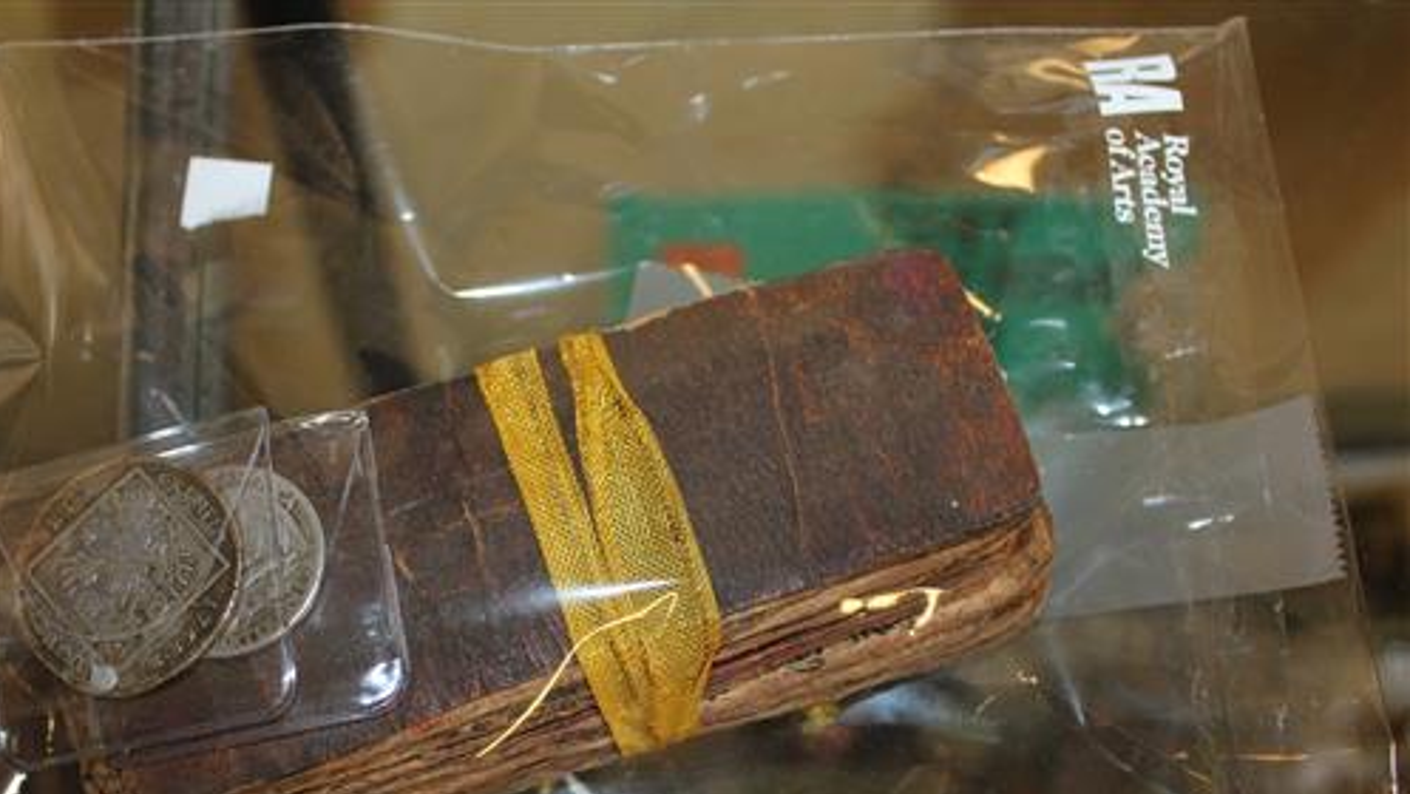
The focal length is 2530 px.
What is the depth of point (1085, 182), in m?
0.36
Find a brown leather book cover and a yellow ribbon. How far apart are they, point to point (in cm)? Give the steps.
Brown leather book cover: pixel (775, 517), depth ≈ 30.3 cm
Yellow ribbon: pixel (611, 543), depth ≈ 30.3 cm
Gap across the image ≈ 2.0 cm
Depth gap = 30.3 − 30.3 = 0.0 cm
Distance = √(gap across the image² + depth gap²) = √(2.0² + 0.0²) = 2.0 cm
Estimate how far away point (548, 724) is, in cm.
31.1
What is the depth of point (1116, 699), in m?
0.34
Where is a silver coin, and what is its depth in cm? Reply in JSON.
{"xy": [129, 577], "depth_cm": 29.9}
